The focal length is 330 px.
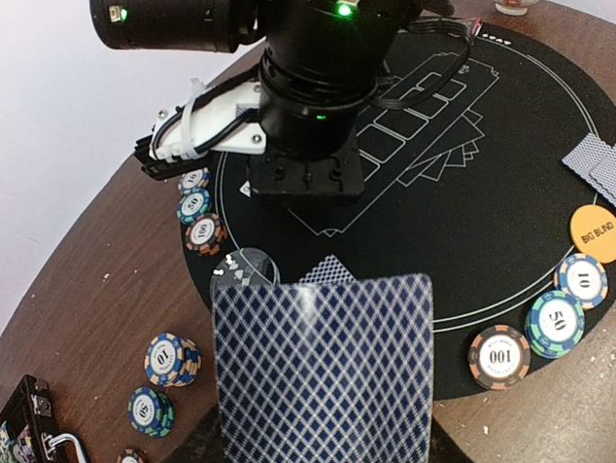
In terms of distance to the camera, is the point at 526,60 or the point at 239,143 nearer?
the point at 239,143

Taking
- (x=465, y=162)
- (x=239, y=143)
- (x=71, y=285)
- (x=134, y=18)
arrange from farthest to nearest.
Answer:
1. (x=71, y=285)
2. (x=465, y=162)
3. (x=239, y=143)
4. (x=134, y=18)

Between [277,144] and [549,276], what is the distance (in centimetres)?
19.8

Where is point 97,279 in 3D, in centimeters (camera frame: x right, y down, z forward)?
(-25.7, 5.7, 34.0)

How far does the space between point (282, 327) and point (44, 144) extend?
1.605 ft

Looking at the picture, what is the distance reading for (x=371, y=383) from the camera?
0.064 m

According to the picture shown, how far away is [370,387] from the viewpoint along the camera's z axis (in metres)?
0.064

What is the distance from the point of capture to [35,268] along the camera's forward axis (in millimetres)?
414

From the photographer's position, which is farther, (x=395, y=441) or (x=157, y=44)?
(x=157, y=44)

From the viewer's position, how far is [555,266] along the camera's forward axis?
182mm

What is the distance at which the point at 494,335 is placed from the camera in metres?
0.170

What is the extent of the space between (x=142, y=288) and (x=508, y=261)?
0.331 m

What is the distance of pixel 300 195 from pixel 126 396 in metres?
0.250

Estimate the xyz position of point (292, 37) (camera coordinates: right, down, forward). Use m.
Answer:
(-0.006, -0.075, 0.111)

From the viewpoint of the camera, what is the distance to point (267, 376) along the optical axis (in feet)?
0.220

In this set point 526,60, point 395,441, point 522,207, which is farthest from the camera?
point 526,60

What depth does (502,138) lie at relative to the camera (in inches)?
9.72

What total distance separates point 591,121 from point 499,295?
0.696ft

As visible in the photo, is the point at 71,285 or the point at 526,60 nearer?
the point at 526,60

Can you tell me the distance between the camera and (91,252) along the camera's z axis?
0.372 metres

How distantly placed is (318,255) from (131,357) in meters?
0.205

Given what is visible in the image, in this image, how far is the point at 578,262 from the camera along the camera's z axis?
17.1cm

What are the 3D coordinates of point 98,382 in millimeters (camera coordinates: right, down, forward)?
(-217, 154, 265)
